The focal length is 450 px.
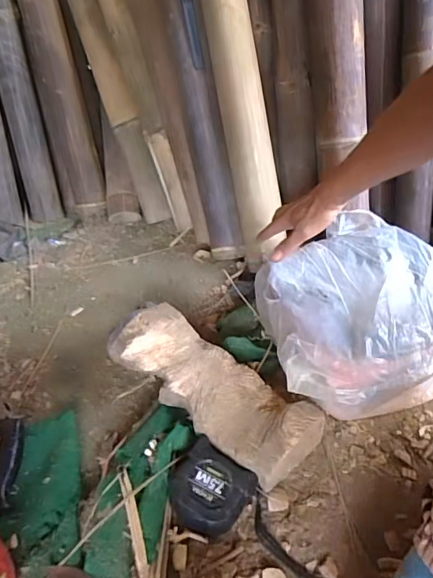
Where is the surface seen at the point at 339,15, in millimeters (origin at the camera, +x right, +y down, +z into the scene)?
(198, -439, 717)

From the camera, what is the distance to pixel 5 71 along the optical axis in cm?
94.7

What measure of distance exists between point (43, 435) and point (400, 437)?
1.496 ft

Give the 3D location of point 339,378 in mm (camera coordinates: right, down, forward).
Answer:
(141, 103, 514)

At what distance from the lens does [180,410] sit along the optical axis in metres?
0.578

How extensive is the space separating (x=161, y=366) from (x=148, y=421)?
0.247ft

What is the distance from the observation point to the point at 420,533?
413 mm

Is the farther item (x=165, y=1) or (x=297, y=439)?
(x=165, y=1)

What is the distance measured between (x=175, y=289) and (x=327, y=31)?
0.507 metres

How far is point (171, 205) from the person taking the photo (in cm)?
100.8

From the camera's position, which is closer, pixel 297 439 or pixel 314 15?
pixel 297 439

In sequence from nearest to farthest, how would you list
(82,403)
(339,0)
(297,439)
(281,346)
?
(297,439) < (281,346) < (82,403) < (339,0)

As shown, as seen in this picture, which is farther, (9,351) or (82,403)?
(9,351)

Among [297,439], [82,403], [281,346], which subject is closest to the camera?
[297,439]

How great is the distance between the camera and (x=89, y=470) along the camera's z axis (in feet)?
1.820

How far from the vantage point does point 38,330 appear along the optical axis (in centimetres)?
77.8

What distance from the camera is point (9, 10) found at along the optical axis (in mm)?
893

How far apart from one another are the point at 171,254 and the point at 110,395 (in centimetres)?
37.2

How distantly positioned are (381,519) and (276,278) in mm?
320

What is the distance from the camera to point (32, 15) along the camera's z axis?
912mm

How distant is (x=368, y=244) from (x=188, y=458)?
39.5 centimetres

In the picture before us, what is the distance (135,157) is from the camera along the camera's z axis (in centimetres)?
99.3

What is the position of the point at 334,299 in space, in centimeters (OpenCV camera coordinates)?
(15.7, 1.4, 59.2)
